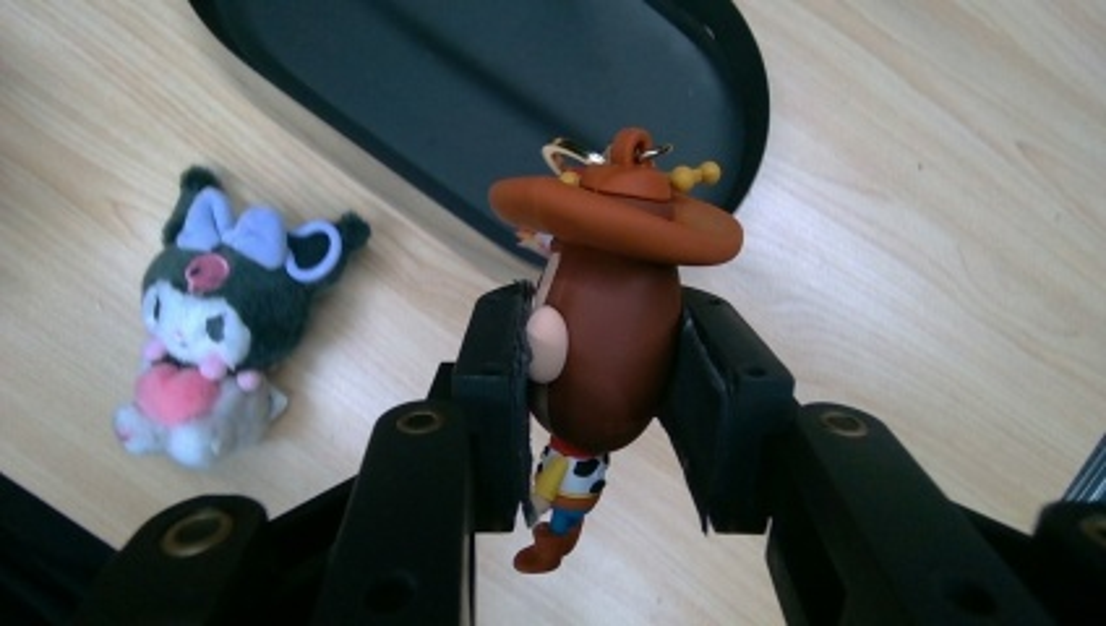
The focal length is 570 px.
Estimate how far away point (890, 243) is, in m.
0.287
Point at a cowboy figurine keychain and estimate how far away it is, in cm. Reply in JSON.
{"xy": [611, 217], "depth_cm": 7.3}
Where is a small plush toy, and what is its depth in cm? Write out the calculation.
Pixel: (236, 277)
Edge pixels: (179, 459), (272, 213)
Span in the image = √((272 − 179)² + (459 − 213)²) = 263 px
True span ≈ 10.6 cm
Distance from the camera = focal length × true span ÷ span in the image = 570 × 10.6 ÷ 263 = 23.0 cm
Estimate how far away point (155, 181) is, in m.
0.279
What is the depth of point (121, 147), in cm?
27.9
